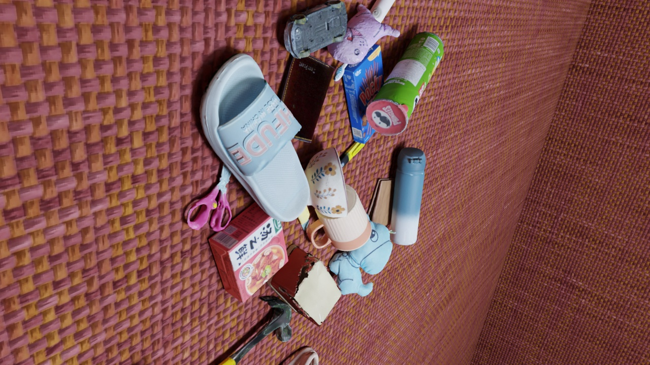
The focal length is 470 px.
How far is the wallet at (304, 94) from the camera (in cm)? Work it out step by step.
Opposite edges: (321, 60), (295, 139)
Physical span ≈ 12.1 cm
Span in pixels = √((321 − 295)² + (139 − 60)²) = 83 px
Depth = focal length × physical span ÷ span in pixels = 470 × 12.1 ÷ 83 = 68.5 cm
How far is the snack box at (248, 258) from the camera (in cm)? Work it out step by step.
Opposite edges: (220, 277), (281, 222)
Physical span ≈ 12.3 cm
Span in pixels = √((281 − 220)² + (277 − 222)²) = 82 px
Depth = focal length × physical span ÷ span in pixels = 470 × 12.3 ÷ 82 = 70.5 cm
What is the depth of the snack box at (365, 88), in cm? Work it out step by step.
Opposite edges: (368, 52), (367, 141)
Physical span ≈ 15.6 cm
Span in pixels = √((368 − 367)² + (141 − 52)²) = 89 px
Depth = focal length × physical span ÷ span in pixels = 470 × 15.6 ÷ 89 = 82.4 cm
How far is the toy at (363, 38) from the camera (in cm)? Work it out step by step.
Opposite edges: (371, 11), (335, 59)
Physical span ≈ 9.0 cm
Span in pixels = √((371 − 335)² + (59 − 11)²) = 60 px
Depth = focal length × physical span ÷ span in pixels = 470 × 9.0 ÷ 60 = 70.5 cm
